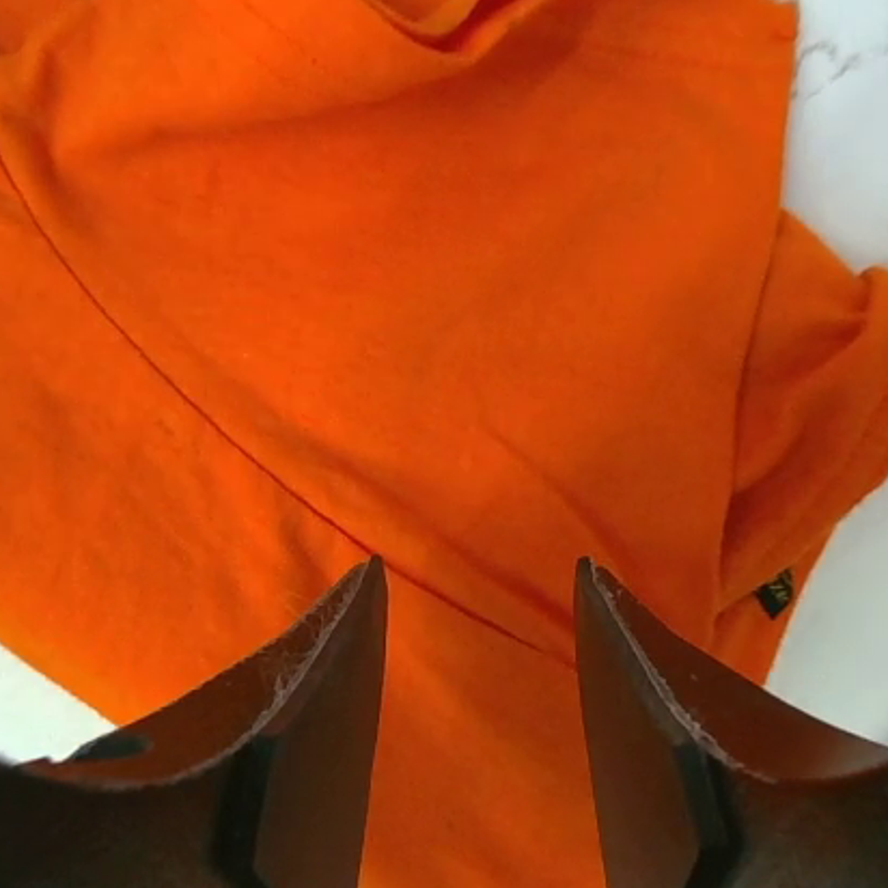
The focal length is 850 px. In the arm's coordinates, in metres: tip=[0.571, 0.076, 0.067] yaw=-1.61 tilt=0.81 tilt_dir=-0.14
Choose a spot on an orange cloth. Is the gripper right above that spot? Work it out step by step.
Orange cloth: pixel (238, 272)
Spot straight below the gripper: (465, 554)
Offset right in the picture ~ -0.048 m
Offset up in the picture ~ 0.061 m
Picture right, in the arm's axes = (cos(yaw), sin(yaw)) = (cos(-1.61), sin(-1.61)) = (-0.039, -0.999)
Picture up, in the arm's axes = (-sin(yaw), cos(yaw)) = (0.999, -0.039)
Move = offset right * picture right + offset up * picture up = -0.048 * (-0.039, -0.999) + 0.061 * (0.999, -0.039) = (0.063, 0.046) m
Target = tip + move = (0.571, 0.076) + (0.063, 0.046) = (0.634, 0.122) m
Distance to move = sqrt(0.063**2 + 0.046**2) = 0.078 m
Lined up (within 0.02 m)? 0.078 >= 0.02, so no
